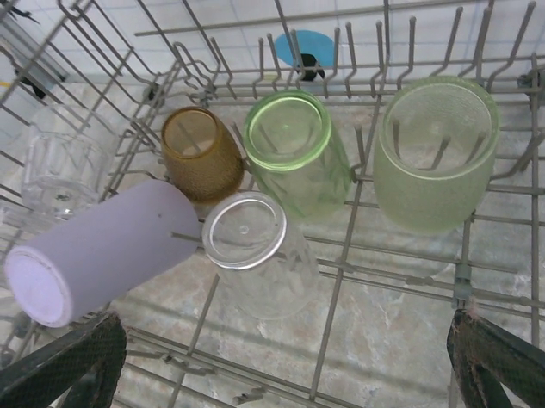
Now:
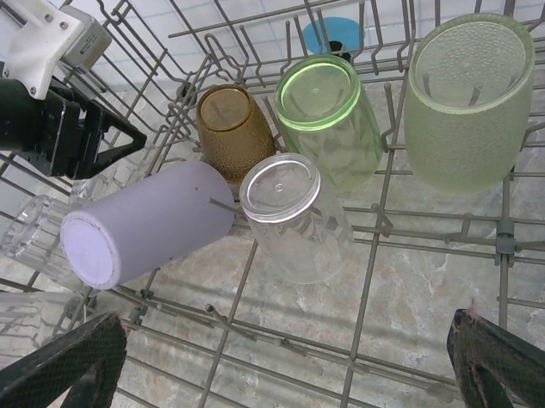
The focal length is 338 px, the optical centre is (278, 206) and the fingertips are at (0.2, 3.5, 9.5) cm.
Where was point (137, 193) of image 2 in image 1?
[93, 224]
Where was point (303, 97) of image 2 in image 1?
[273, 130]
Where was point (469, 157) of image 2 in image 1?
[434, 211]
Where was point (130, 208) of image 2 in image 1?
[85, 243]
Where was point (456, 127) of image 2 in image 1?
[423, 189]
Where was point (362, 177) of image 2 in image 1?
[330, 209]
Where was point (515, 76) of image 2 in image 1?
[481, 136]
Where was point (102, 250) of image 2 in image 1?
[53, 290]
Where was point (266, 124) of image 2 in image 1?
[234, 148]
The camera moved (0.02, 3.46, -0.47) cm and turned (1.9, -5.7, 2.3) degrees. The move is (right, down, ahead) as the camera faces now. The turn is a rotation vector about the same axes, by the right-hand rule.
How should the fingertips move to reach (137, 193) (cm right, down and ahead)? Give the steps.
Match in image 1: (93, 224)
Lens distortion: small
Without the rotation = (93, 224) rotated by (-1.9, 5.7, -2.3) degrees = (135, 241)
Disparity in y = 241 - 193 = 48 px
Pixels from centre = 241 - 206 = 35 px
Depth = (focal length * move down - pixels from centre * move ahead) / disparity = (338 * 3.46 - 35 * (-0.47)) / 48 = (1169.48 - (-16.45)) / 48 = 1185.93 / 48 = 24.7 cm
Right of the camera ≈ -10.5 cm
Down from the camera ≈ -0.9 cm
Offset = (right, down, depth) - fingertips = (-10.5, -0.9, 24.7) - (0.2, 3.5, 9.5) = (-10.7, -4.4, 15.2) cm
If I closed now, would that point be between the fingertips? no
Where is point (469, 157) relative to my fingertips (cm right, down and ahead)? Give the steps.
Match in image 1: (434, 211)
Lens distortion: small
Without the rotation = (434, 211) rotated by (-1.9, 5.7, -2.3) degrees = (477, 215)
Disparity in y = 215 - 157 = 58 px
Pixels from centre = 215 - 206 = 9 px
Depth = (focal length * move down - pixels from centre * move ahead) / disparity = (338 * 3.46 - 9 * (-0.47)) / 58 = (1169.48 - (-4.23)) / 58 = 1173.71 / 58 = 20.2 cm
Right of the camera = (x - centre x) * depth / focal length = (469 - 278) * 20.2 / 338 = 11.4 cm
Down from the camera = (y - centre y) * depth / focal length = (157 - 206) * 20.2 / 338 = -2.9 cm
Offset = (right, down, depth) - fingertips = (11.4, -2.9, 20.2) - (0.2, 3.5, 9.5) = (11.2, -6.4, 10.7) cm
If I closed now, would that point be between the fingertips? no
